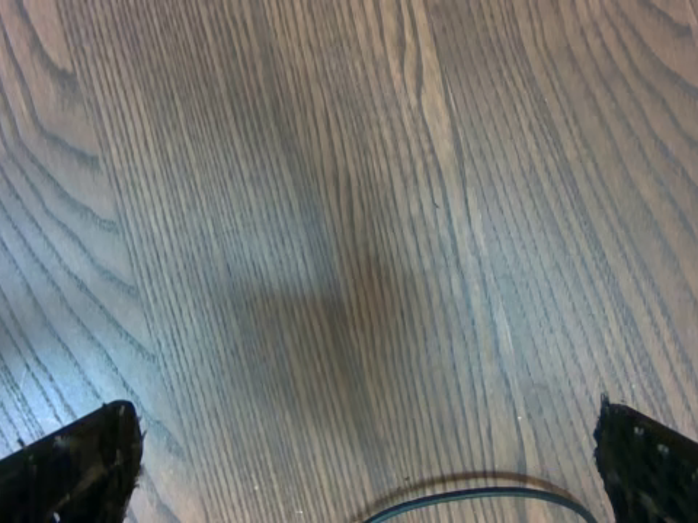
Input: Is the counter at (342,173) out past 50 centimetres from the camera?
Output: No.
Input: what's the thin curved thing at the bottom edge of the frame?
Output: It looks like a cable or cord.
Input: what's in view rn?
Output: Wood-grain surface, a thin cable, two gripper fingertips.
Input: Work out how far pixel (236,419) is from the camera's viewpoint. Round it. Reply in plain English.
Output: The camera is 23 centimetres from pixel (236,419).
Input: What is the direct line distance between pixel (86,236) and pixel (662,125)? Round it. Reply in plain English.
Output: Close to 28 centimetres.
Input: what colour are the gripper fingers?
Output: They're black.
Input: Give the 3D distance separating pixel (218,118) and the counter at (342,173). Round it. Reply in plain English.
Output: It comes to 6 centimetres.
